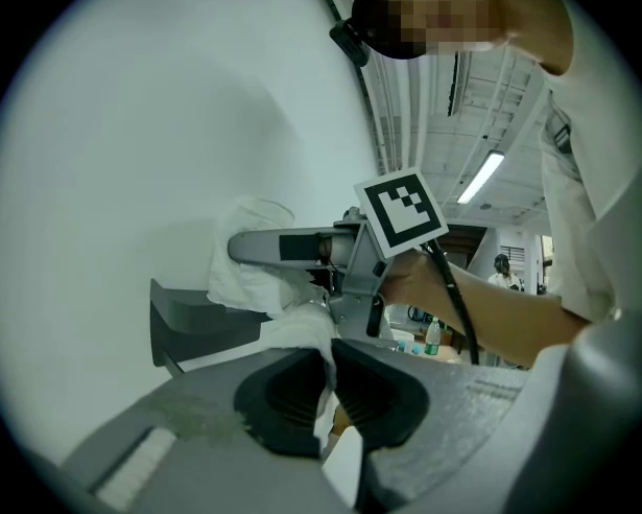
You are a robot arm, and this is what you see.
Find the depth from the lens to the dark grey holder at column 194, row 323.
0.082m
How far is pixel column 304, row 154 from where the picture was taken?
0.331m
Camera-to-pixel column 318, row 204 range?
0.418m
